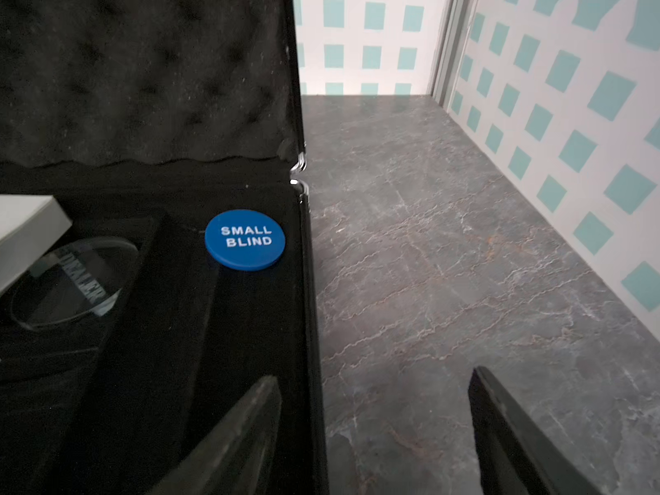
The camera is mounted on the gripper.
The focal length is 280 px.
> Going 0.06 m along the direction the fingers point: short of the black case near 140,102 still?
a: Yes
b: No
a
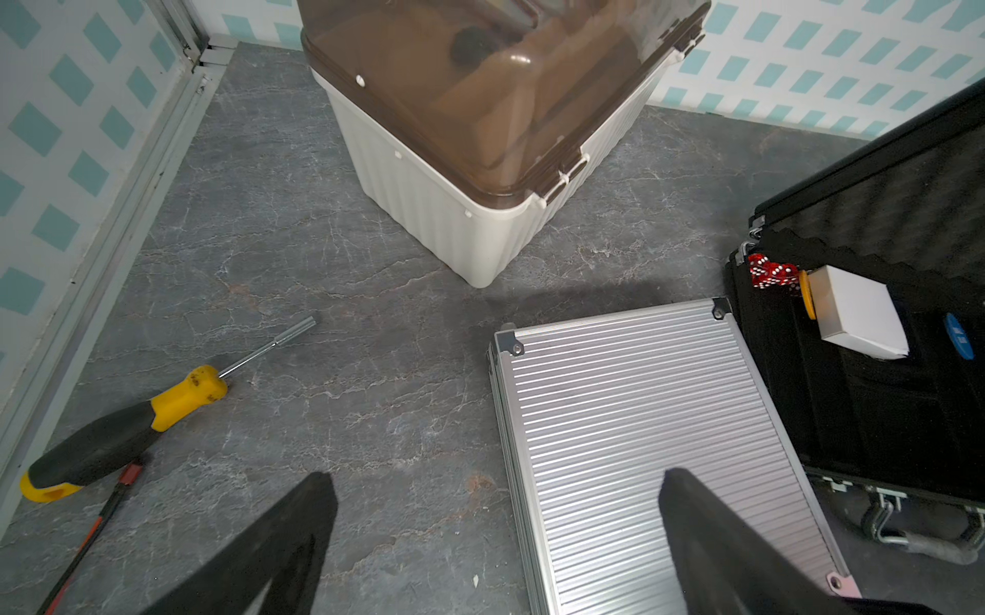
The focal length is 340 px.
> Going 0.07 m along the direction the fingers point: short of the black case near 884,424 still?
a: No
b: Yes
b
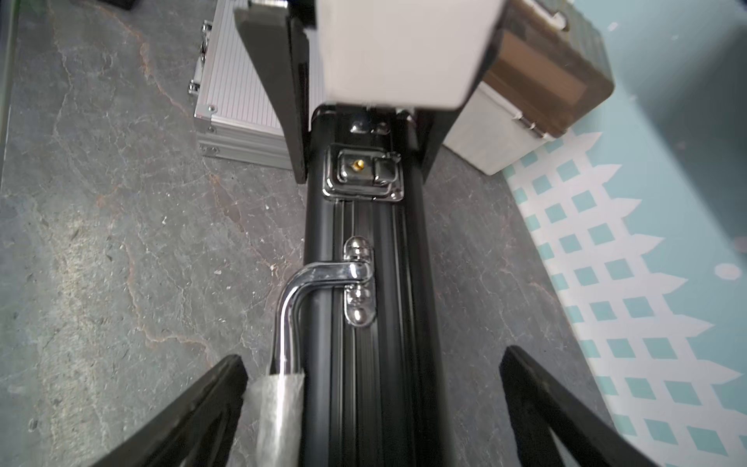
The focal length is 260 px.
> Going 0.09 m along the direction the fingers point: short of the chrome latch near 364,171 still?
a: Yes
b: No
b
